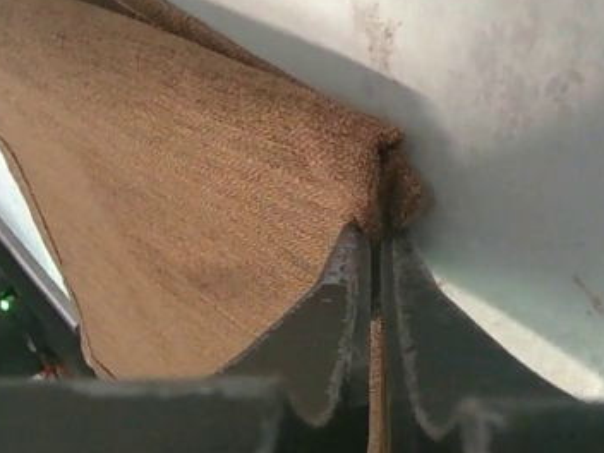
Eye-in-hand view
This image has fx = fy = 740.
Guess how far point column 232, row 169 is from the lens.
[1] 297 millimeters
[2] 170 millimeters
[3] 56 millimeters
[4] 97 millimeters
2
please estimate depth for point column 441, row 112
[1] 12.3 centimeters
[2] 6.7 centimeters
1
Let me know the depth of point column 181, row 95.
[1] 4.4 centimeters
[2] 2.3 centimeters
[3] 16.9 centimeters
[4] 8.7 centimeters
3
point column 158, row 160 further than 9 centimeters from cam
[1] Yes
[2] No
1
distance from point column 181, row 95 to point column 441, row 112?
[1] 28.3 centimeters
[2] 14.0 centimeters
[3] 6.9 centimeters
3
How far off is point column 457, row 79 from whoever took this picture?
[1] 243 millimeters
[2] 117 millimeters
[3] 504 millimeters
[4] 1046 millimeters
2
